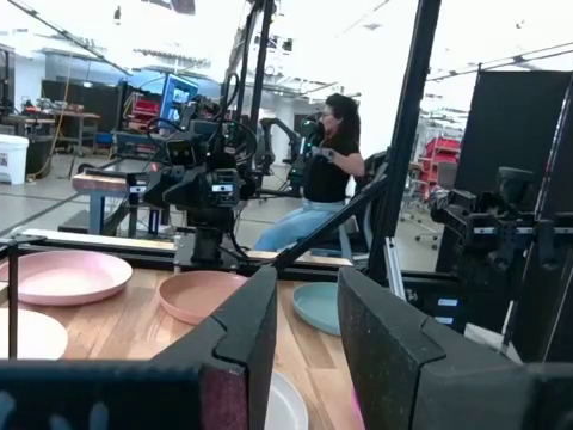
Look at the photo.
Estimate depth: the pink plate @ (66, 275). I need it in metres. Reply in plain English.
The camera's distance to the pink plate @ (66, 275) comes out to 0.66 meters.

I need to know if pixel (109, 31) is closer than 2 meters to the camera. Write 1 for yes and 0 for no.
0

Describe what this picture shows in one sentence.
A dark gripper reaches over a wooden table set with plates in pink, terracotta, green and white, with robot arms and a seated person in a black top behind it in a workshop-like space.

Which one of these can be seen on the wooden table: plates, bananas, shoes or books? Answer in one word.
Plates

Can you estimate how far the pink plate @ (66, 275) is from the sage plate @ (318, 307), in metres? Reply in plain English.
The actual distance between the sage plate @ (318, 307) and the pink plate @ (66, 275) is close to 0.44 meters.

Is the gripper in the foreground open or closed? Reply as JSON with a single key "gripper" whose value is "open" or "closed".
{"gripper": "open"}

